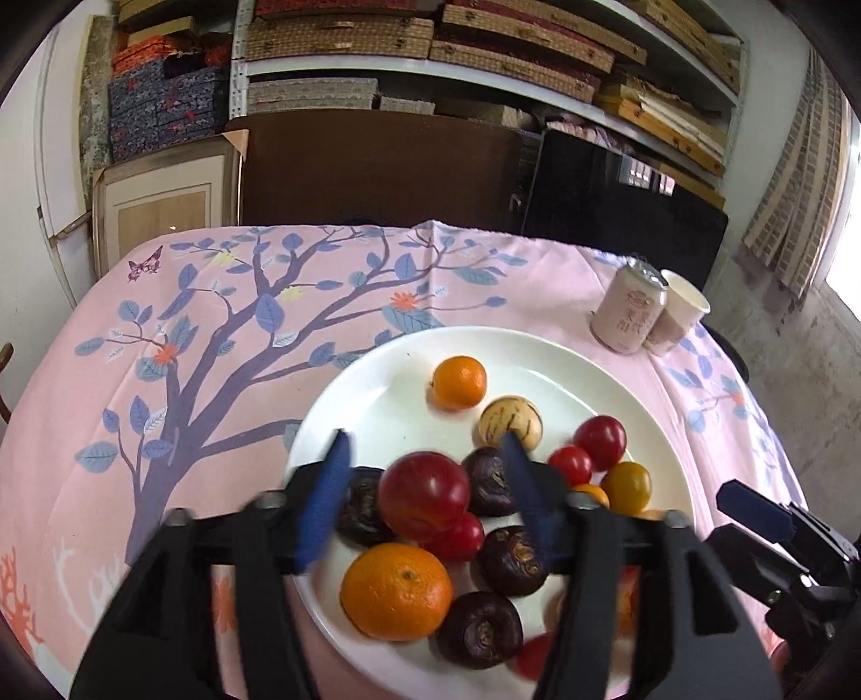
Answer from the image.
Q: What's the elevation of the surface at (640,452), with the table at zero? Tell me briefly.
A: It's 16 millimetres up.
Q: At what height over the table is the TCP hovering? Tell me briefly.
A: I'd estimate 69 millimetres.
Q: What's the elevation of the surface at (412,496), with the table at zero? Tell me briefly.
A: It's 62 millimetres up.
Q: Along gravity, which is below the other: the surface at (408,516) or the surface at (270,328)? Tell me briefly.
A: The surface at (270,328) is lower.
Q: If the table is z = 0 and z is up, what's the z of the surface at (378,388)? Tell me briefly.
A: Its height is 20 millimetres.
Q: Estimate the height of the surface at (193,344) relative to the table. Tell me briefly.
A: Its height is 0 millimetres.
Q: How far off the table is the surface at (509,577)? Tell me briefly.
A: Its height is 28 millimetres.
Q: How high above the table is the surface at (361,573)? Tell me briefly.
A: Its height is 45 millimetres.
